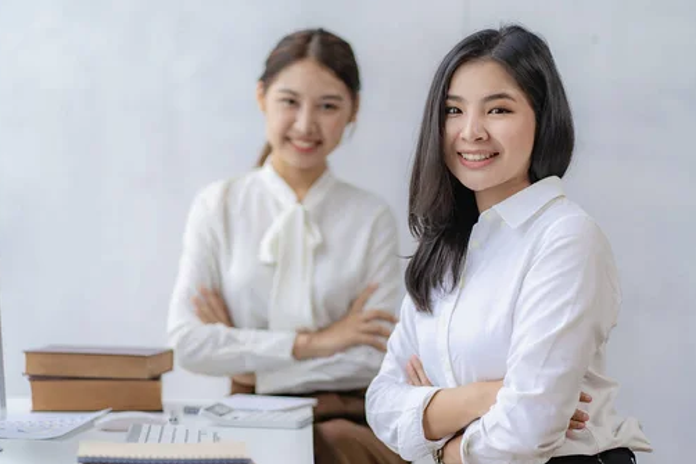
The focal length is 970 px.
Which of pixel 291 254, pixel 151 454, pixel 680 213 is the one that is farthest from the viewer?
pixel 680 213

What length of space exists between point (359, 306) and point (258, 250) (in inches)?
13.9

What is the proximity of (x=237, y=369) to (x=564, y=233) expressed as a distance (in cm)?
122

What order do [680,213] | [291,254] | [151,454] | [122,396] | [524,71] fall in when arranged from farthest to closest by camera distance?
1. [680,213]
2. [291,254]
3. [122,396]
4. [524,71]
5. [151,454]

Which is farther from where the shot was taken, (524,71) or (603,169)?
(603,169)

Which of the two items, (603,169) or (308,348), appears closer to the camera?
(308,348)

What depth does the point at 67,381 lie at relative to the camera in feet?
7.34

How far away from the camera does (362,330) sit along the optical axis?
2.60m

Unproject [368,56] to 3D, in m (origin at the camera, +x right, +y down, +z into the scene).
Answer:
(0.08, -0.68, 3.72)

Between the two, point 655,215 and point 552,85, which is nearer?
point 552,85

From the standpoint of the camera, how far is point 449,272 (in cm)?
186

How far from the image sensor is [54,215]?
3.84 metres

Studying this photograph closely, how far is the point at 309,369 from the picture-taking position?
259 cm

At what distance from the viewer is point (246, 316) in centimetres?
275

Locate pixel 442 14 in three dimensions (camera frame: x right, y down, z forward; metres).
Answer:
(0.36, -0.83, 3.68)

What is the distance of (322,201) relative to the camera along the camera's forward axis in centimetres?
286

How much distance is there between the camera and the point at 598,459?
164 centimetres

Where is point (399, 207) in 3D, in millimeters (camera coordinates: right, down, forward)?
(201, -97, 3748)

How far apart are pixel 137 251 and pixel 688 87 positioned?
2.14 metres

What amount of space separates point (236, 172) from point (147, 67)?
539mm

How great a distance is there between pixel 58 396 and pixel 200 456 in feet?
3.15

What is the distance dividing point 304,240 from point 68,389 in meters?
0.83

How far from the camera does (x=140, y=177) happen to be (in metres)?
3.80
